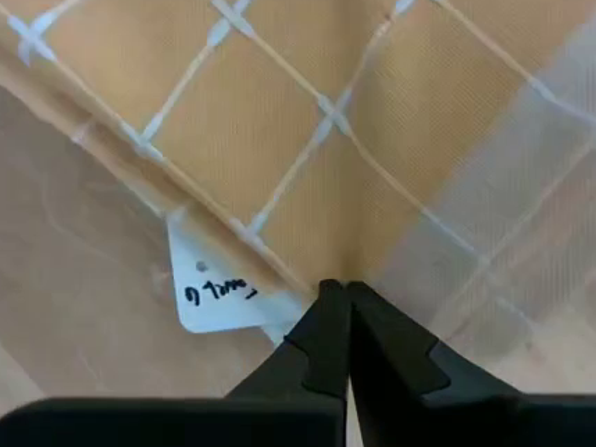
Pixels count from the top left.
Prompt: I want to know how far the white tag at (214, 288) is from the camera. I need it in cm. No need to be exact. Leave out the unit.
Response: 13

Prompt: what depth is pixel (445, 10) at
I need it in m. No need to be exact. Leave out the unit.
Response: 0.11

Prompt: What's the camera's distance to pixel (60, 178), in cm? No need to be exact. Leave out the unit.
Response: 14

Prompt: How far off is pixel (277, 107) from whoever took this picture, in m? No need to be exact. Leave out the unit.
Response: 0.12

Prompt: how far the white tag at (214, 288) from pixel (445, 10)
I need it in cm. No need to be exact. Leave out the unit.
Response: 9

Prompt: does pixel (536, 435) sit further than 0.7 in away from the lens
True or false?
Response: True.

